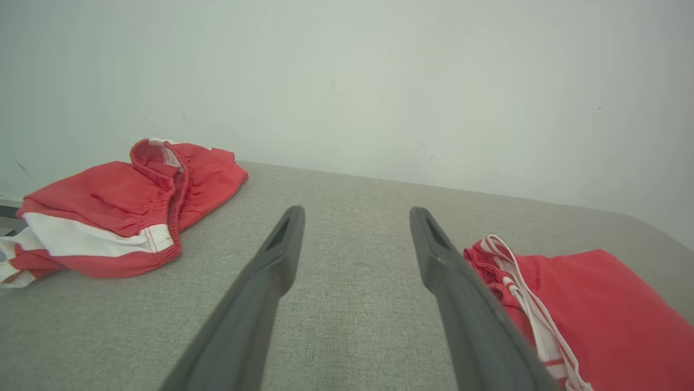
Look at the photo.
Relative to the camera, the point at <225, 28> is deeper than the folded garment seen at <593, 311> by 0.295 m.
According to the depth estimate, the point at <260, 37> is 0.532 m from the camera.
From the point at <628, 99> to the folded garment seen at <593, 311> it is 0.690 m.
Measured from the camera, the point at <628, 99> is 0.618 m away.
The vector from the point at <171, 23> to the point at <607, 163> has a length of 1.097 m.
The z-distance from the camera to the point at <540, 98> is 0.609 m.
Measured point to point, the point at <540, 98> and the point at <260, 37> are 0.638 m apart.
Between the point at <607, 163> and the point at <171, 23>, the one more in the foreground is the point at <171, 23>.
